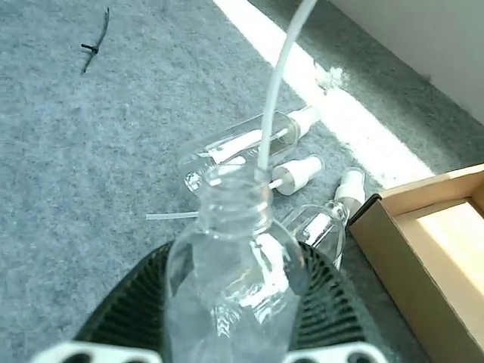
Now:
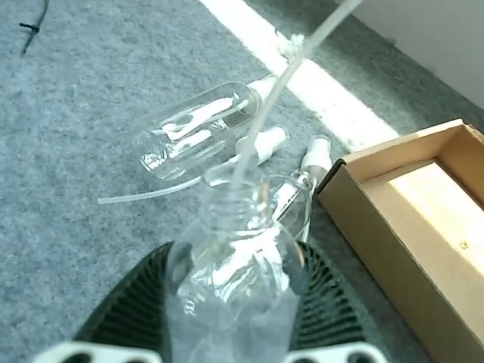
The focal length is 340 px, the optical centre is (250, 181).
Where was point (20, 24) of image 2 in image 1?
[81, 45]
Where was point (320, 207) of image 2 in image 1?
[351, 238]
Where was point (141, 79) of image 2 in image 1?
[186, 102]
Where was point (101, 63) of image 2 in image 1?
[151, 85]
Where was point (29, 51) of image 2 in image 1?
[89, 71]
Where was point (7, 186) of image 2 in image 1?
[62, 195]
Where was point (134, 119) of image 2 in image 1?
[179, 140]
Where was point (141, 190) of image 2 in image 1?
[182, 207]
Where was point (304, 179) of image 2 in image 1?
[338, 210]
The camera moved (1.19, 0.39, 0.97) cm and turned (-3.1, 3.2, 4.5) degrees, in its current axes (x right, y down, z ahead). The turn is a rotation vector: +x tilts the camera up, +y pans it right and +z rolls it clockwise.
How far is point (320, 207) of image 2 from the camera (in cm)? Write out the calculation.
Match in image 1: (351, 238)
Lens distortion: small
With the camera's turn undone = (351, 238) rotated by (3.1, -3.2, -4.5) degrees = (333, 211)
Parallax in x = 333 - 320 = 13 px
Pixels from centre = 333 - 250 = 83 px
Depth = (focal length · move right - pixels from centre · move ahead) / parallax = (340 · 1.19 - 83 · 0.97) / 13 = (404.6 - 80.51) / 13 = 324.09 / 13 = 24.9 cm
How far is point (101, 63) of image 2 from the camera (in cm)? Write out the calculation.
Match in image 1: (151, 85)
Lens distortion: small
With the camera's turn undone = (151, 85) rotated by (3.1, -3.2, -4.5) degrees = (120, 72)
Parallax in x = 120 - 101 = 19 px
Pixels from centre = 120 - 250 = -130 px
Depth = (focal length · move right - pixels from centre · move ahead) / parallax = (340 · 1.19 - (-130) · 0.97) / 19 = (404.6 - (-126.1)) / 19 = 530.7 / 19 = 27.9 cm
